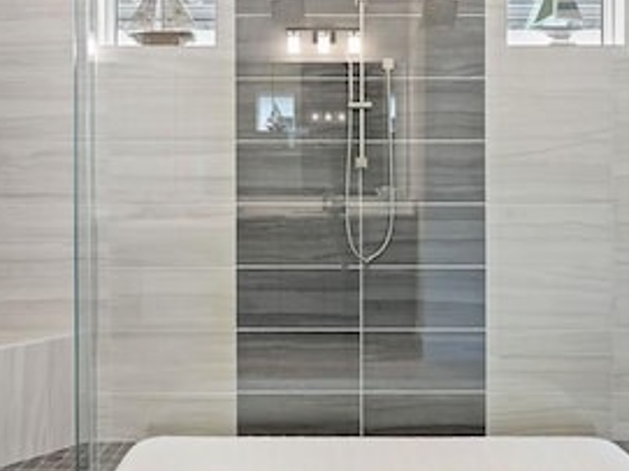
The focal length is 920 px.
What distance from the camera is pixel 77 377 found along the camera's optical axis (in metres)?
2.32

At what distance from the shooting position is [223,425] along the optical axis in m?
2.53

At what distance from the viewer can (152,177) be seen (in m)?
2.48

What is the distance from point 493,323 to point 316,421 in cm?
56

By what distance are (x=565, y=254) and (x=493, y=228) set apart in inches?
8.1

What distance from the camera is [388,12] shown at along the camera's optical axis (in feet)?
8.18

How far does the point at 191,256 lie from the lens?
2526mm

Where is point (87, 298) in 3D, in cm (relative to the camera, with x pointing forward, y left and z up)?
(240, 59, -16)

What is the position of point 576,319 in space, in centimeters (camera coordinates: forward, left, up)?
(255, -72, -23)

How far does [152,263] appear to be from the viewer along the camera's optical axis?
8.20 feet

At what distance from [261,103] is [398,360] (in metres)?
0.81

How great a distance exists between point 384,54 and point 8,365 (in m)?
1.76

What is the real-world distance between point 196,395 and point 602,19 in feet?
4.92

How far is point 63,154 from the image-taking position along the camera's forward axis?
3.57 m

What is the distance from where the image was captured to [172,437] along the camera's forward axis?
95.1 inches

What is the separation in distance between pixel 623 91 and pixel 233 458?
1.39 m

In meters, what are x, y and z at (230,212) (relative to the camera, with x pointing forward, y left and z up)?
(2.53, 0.23, 0.07)

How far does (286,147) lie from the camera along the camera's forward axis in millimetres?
2524
